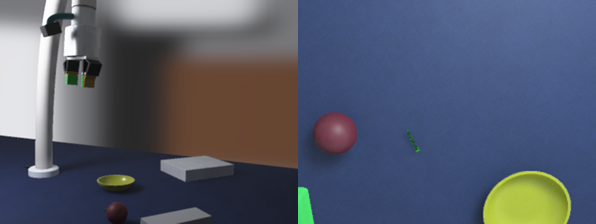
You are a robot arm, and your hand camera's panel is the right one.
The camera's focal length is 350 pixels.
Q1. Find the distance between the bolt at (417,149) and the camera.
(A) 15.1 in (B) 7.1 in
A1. A

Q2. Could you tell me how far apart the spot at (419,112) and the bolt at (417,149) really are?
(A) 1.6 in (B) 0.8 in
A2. A

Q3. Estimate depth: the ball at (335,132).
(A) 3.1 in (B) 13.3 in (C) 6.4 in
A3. B

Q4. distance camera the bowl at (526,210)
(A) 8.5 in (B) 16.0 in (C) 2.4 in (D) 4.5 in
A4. B

